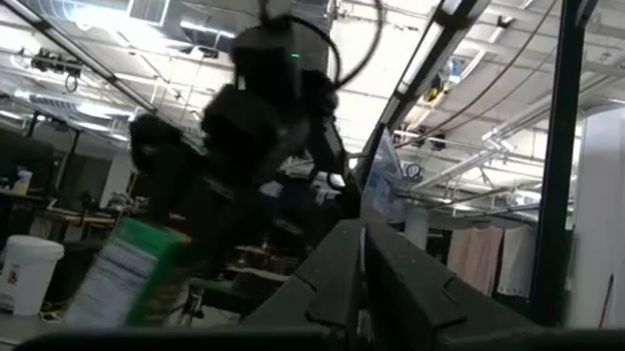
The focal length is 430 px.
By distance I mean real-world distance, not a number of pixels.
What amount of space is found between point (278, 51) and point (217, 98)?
7.3 centimetres

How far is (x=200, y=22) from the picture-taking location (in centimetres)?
373.3

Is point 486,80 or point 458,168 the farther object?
point 458,168

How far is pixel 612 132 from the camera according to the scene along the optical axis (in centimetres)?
386.6

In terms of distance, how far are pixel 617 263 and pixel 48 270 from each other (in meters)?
4.832

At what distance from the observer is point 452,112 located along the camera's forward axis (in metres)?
4.731

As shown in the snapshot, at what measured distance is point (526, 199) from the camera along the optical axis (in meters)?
5.267

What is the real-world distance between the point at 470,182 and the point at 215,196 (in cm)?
542.2

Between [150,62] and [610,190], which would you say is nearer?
[610,190]

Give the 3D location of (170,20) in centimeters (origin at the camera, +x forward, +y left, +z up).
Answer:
(368.8, 121.8, 132.8)

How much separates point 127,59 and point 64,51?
687 millimetres

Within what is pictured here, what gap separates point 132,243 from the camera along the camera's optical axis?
308 millimetres

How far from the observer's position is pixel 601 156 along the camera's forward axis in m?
3.910

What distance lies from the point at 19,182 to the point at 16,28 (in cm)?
181.1

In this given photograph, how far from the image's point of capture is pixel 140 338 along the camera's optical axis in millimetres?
36

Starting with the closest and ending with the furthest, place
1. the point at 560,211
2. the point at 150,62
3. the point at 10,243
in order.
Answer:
the point at 560,211
the point at 10,243
the point at 150,62

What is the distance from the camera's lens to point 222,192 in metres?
0.369

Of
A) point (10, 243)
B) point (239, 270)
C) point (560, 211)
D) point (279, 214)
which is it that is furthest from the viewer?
point (10, 243)

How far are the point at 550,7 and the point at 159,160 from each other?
3.377 metres

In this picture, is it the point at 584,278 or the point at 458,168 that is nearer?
the point at 584,278

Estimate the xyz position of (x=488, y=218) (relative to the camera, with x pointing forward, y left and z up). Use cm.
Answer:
(545.1, -223.1, -54.2)

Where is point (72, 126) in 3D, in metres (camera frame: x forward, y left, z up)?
(5.344, 2.944, 0.609)

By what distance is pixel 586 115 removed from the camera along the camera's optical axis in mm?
4121
